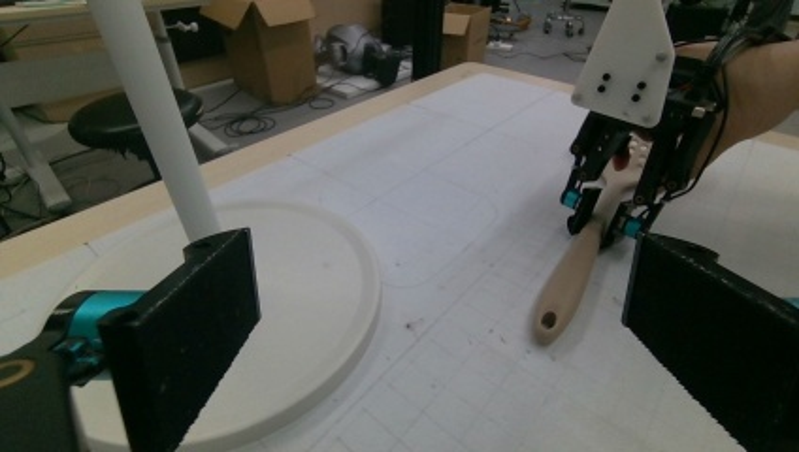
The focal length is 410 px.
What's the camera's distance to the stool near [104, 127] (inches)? Its depth is about 38.2 in.
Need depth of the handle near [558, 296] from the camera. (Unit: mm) It's 264 mm away.
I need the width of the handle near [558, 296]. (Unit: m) Approximately 0.021 m.
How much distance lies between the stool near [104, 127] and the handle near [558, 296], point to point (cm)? Around 111.2 cm, point to point.
